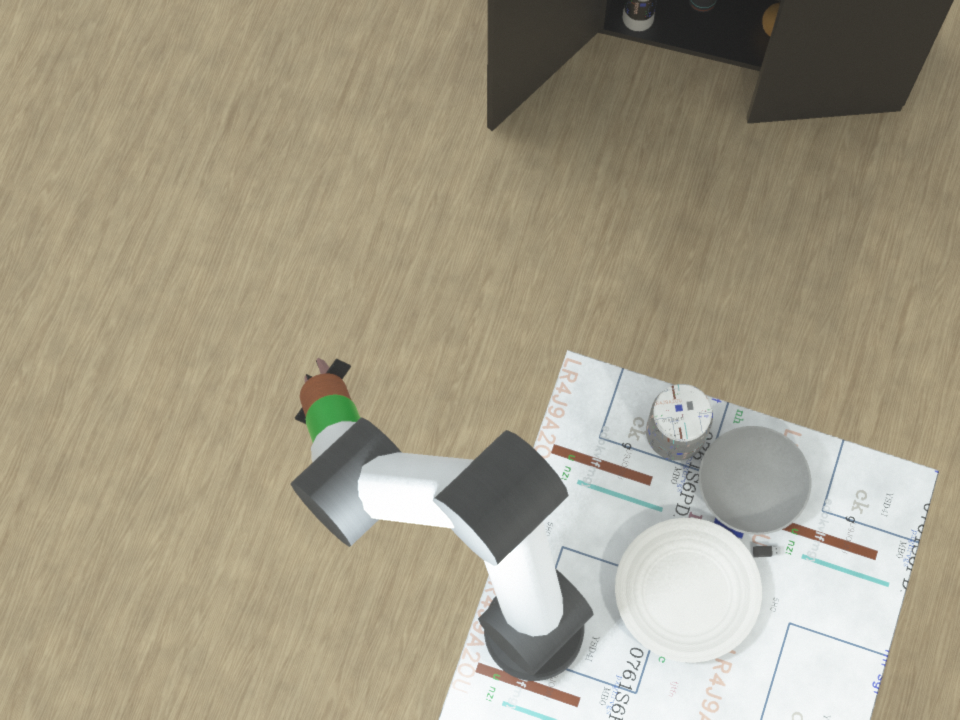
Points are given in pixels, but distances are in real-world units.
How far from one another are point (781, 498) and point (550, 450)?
0.331 metres

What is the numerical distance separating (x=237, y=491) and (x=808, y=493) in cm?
114.6

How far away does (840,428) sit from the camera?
3.387 m

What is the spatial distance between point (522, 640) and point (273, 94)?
152.0 centimetres

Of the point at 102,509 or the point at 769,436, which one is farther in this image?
the point at 102,509

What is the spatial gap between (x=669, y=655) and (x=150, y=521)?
1.142 metres

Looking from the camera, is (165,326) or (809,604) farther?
(165,326)

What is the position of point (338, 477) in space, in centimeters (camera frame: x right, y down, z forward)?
(-16.3, 13.5, 217.7)

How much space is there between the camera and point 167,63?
11.890 feet

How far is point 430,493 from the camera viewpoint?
6.960 feet

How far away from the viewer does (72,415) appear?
11.140ft

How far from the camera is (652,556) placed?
2.624 m

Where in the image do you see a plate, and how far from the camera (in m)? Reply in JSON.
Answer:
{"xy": [688, 590], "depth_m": 2.613}

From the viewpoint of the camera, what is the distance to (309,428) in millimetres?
2313

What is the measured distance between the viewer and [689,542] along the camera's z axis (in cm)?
263.0

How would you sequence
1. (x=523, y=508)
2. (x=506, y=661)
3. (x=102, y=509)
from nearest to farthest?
(x=523, y=508) → (x=506, y=661) → (x=102, y=509)

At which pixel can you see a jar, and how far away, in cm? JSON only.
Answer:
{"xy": [679, 422], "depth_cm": 258.8}

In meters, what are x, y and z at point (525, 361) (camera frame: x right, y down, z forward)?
(0.083, 0.003, 3.428)

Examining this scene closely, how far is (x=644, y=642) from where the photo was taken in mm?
2569
